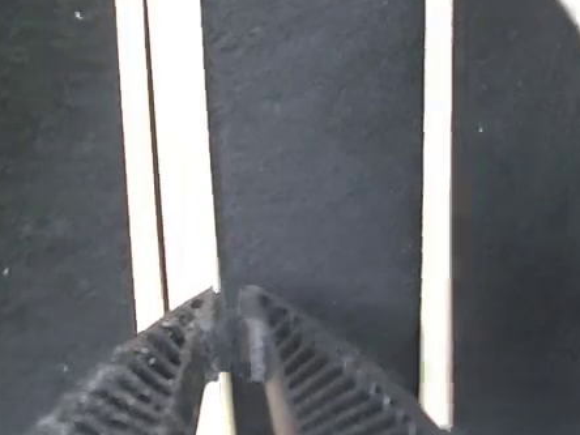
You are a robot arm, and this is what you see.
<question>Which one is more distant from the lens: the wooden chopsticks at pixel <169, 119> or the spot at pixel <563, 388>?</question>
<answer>The spot at pixel <563, 388>.</answer>
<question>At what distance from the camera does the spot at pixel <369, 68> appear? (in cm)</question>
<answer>Its depth is about 14.0 cm.</answer>
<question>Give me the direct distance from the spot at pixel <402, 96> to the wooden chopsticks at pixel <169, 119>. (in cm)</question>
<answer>About 5.5 cm apart.</answer>
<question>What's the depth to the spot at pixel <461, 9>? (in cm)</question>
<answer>About 14.2 cm from the camera.</answer>
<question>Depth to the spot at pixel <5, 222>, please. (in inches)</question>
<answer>The spot at pixel <5, 222> sits about 5.2 in away.</answer>
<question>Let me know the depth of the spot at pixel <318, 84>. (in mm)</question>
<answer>About 139 mm.</answer>
